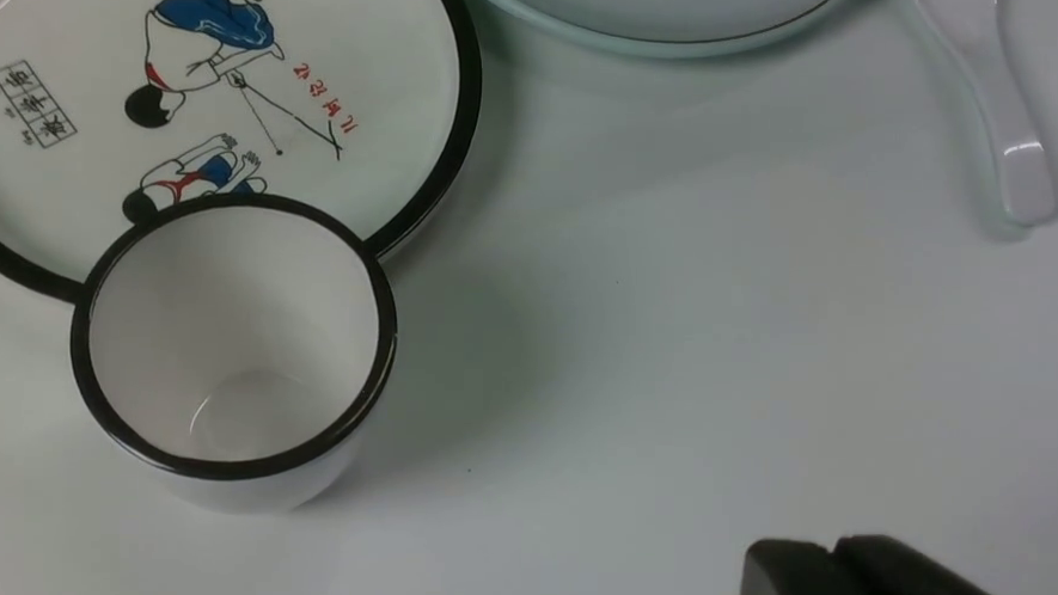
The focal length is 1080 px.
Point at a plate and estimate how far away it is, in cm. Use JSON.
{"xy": [170, 54], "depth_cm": 38.0}
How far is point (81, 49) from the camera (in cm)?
37.8
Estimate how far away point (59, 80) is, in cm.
37.1
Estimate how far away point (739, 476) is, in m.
0.33
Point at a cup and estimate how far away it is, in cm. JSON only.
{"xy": [233, 319], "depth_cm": 30.5}
